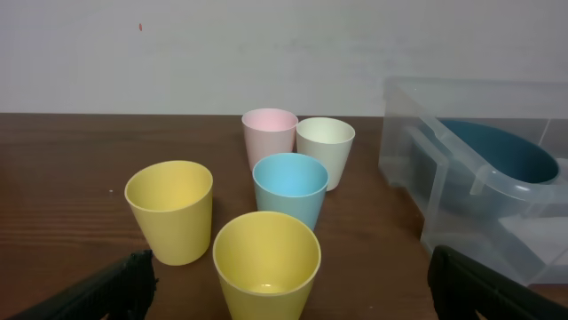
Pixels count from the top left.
### To tow the container at x=492, y=216 closer to the centre of the photo, which side of it should the rope be tied to, right or left?
left

### Which is nearer the right edge of the frame, the yellow cup at x=169, y=191 or the blue cup at x=290, y=177?
the blue cup

### Reading across the image the way English is read, which one comes earlier, the yellow cup at x=169, y=191 or the blue cup at x=290, y=177?
the yellow cup

### Which image half, right or left, should the arm drop a lid in so it shares a side with the container at x=492, y=216?
right

